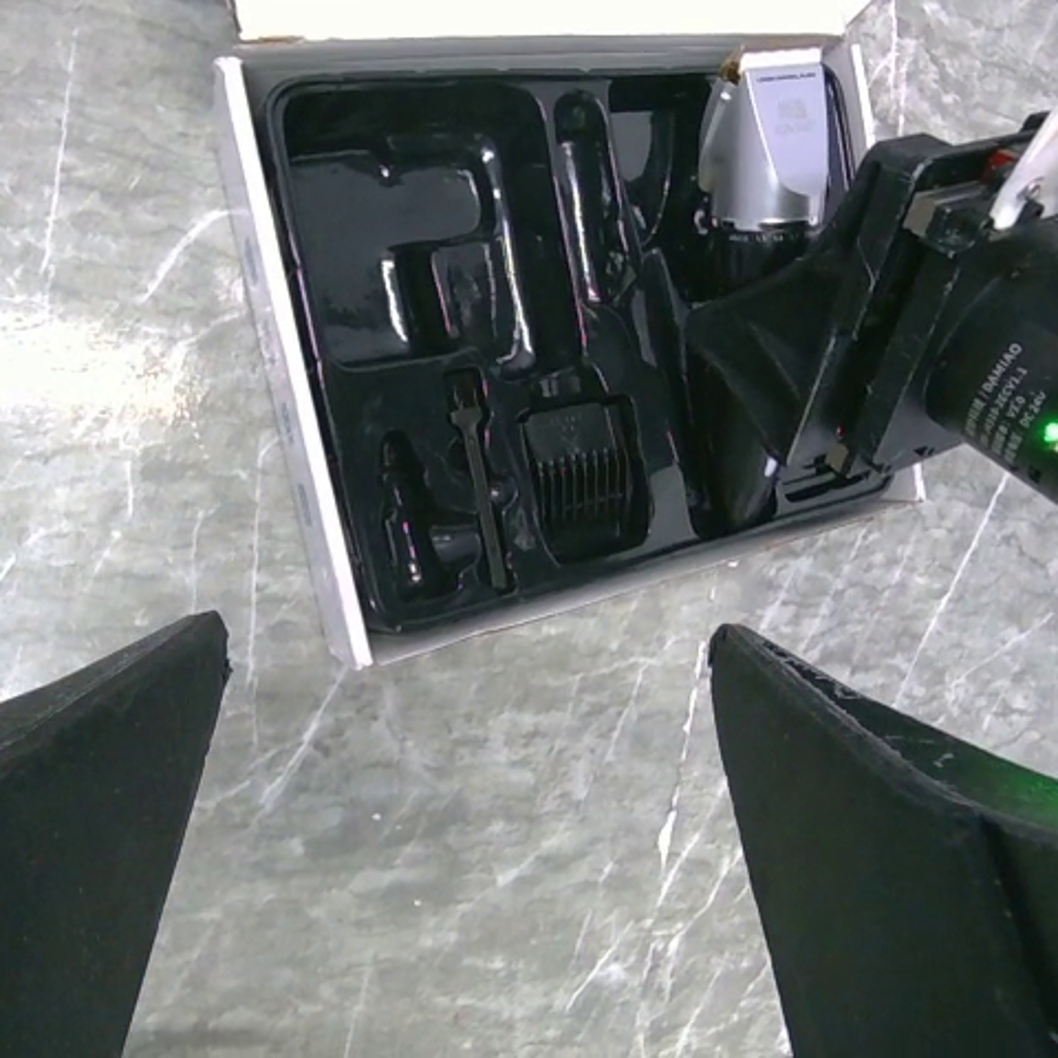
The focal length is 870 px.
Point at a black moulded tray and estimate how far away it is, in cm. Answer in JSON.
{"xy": [494, 243], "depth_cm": 35.6}
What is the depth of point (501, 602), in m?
0.32
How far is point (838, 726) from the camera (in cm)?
9.6
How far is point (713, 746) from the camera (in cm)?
43.1
